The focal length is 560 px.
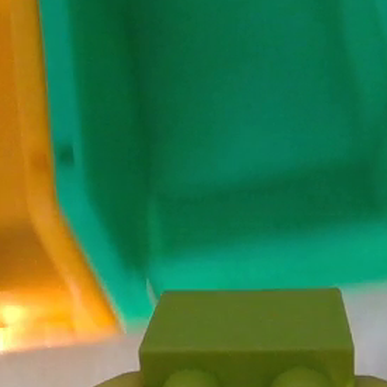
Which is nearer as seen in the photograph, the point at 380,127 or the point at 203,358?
the point at 203,358

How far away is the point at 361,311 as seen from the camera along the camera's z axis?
0.23 meters

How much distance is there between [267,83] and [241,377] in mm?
191

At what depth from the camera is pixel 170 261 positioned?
20.1 cm

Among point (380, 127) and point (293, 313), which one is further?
point (380, 127)

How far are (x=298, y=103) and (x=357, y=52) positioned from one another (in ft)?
0.11

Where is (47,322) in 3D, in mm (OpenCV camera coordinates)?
(-56, 50, 218)

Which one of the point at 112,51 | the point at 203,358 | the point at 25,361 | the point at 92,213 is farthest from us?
the point at 25,361

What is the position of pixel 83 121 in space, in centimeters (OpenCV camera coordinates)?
(-3.6, -2.4, 18.7)

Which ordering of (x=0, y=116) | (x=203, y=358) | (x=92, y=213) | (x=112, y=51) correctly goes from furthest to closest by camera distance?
(x=0, y=116)
(x=112, y=51)
(x=92, y=213)
(x=203, y=358)

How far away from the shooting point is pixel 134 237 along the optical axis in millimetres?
214

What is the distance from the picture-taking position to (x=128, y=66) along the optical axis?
254 mm

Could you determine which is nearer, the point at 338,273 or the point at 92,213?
the point at 92,213

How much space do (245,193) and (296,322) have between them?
16.2cm

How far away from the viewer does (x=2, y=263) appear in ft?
0.86

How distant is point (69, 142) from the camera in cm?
18.0

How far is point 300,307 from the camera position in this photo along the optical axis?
0.294 ft

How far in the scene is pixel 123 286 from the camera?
20.1 centimetres

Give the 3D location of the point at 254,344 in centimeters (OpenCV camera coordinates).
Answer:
(0.9, 2.2, 8.0)

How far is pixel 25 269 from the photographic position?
0.847ft

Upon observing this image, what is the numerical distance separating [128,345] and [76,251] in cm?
7.5

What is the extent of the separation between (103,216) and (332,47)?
13.3cm

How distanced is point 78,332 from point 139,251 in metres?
0.04
